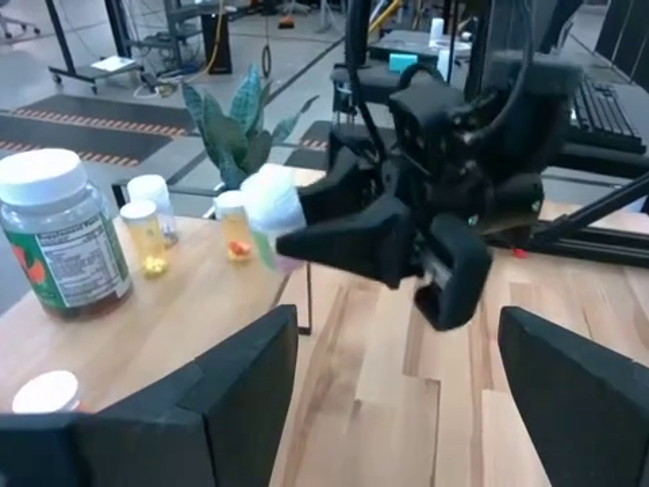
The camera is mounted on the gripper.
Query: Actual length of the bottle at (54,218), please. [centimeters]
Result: About 12.1 centimetres
